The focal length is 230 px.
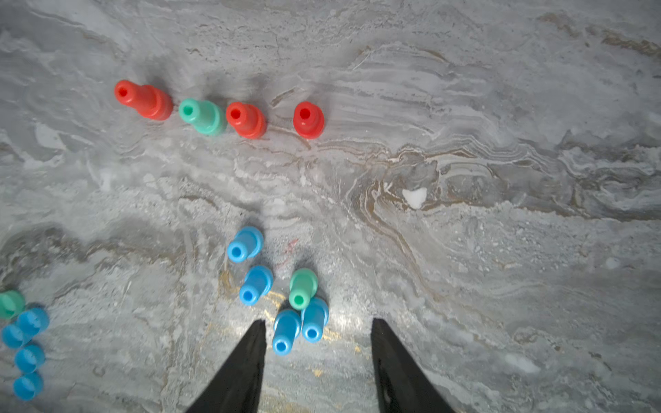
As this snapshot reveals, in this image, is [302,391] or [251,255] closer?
[251,255]

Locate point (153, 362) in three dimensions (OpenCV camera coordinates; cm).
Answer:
(-17.6, 15.8, 24.4)

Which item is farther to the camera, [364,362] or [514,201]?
[364,362]

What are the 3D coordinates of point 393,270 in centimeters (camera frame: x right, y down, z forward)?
(6.9, 6.0, 21.7)

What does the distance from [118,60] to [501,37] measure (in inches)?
13.40

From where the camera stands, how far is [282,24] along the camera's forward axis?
204 mm

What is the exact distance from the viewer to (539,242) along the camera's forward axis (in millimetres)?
206

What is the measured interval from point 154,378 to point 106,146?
22.8 cm

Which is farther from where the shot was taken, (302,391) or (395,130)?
(302,391)

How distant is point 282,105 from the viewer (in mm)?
211

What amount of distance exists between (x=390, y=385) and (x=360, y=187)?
0.15 metres

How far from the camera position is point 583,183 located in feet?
0.66

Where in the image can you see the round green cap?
(9, 304)

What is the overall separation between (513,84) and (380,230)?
0.16m

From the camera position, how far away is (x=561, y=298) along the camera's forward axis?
21.0 centimetres

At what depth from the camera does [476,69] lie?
197mm

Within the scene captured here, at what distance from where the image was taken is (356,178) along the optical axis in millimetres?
212

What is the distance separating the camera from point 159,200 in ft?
0.74
